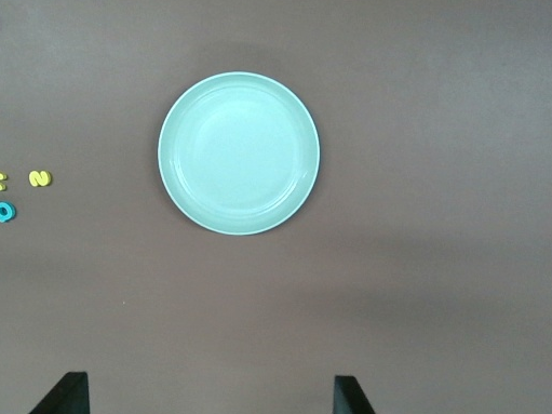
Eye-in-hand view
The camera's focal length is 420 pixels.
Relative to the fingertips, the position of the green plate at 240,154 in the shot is higher.
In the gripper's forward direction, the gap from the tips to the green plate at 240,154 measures 38.7 centimeters.
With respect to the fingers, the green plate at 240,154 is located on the right.
